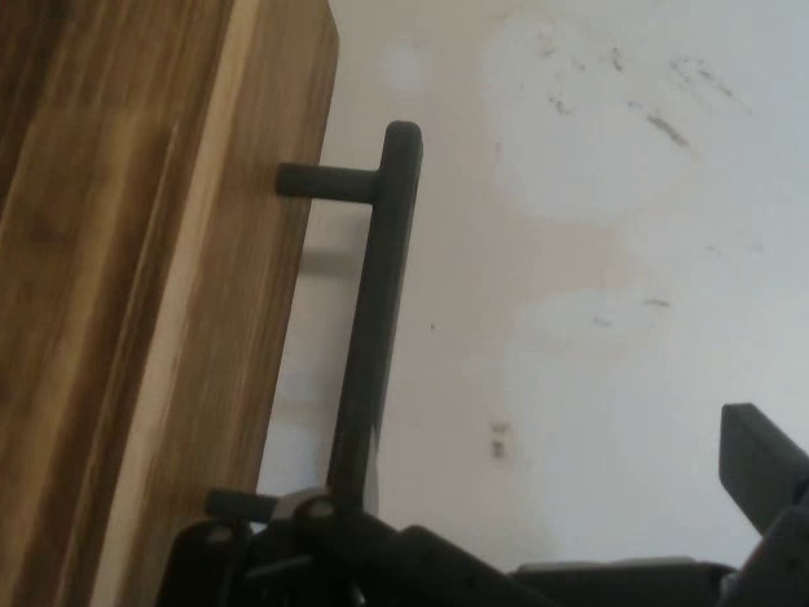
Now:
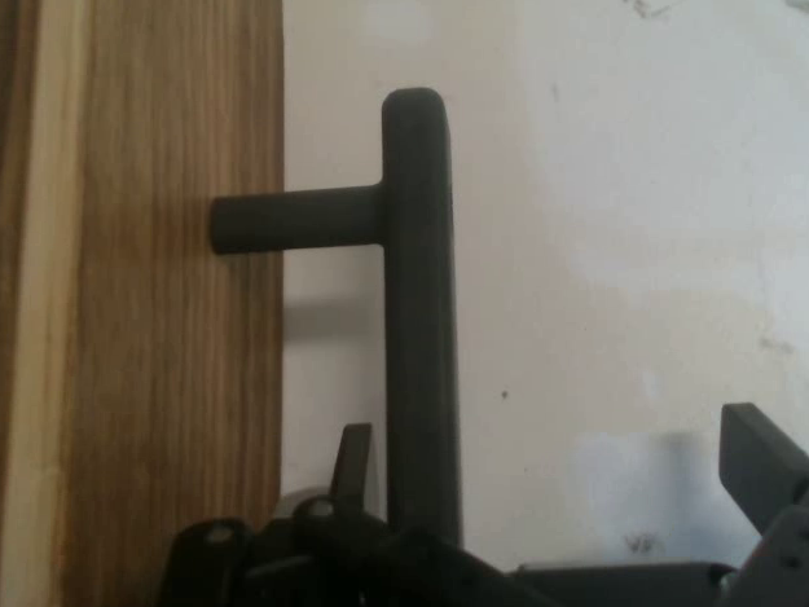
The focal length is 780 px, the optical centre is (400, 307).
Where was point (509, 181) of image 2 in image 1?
[459, 197]
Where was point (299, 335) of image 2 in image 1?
[308, 268]
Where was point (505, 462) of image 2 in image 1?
[423, 367]
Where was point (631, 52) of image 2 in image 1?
[549, 132]
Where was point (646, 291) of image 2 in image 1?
[530, 278]
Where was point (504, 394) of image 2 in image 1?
[432, 325]
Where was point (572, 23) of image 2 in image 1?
[517, 108]
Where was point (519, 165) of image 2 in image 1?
[468, 187]
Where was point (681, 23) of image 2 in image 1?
[583, 120]
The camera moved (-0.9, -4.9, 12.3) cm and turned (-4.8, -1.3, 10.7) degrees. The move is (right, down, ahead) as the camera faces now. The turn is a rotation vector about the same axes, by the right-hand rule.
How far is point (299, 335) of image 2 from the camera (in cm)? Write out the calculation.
Match in image 1: (308, 268)
Lens distortion: small
Corrected for the turn = (308, 268) rotated by (4.8, 1.3, -10.7) degrees = (313, 219)
Shift in y = 219 − 335 = -116 px
Pixels from centre = 219 − 307 = -88 px
Depth = (focal length × move down − pixels from centre × move ahead) / shift = (780 × (-4.9) − (-88) × 12.3) / (-116) = (-3822 − (-1082.4)) / (-116) = -2739.6 / (-116) = 23.6 cm
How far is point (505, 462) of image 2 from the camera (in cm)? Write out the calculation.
Match in image 1: (423, 367)
Lens distortion: small
Corrected for the turn = (423, 367) rotated by (4.8, 1.3, -10.7) degrees = (445, 295)
Shift in y = 295 − 462 = -167 px
Pixels from centre = 295 − 307 = -12 px
Depth = (focal length × move down − pixels from centre × move ahead) / shift = (780 × (-4.9) − (-12) × 12.3) / (-167) = (-3822 − (-147.6)) / (-167) = -3674.4 / (-167) = 22.0 cm
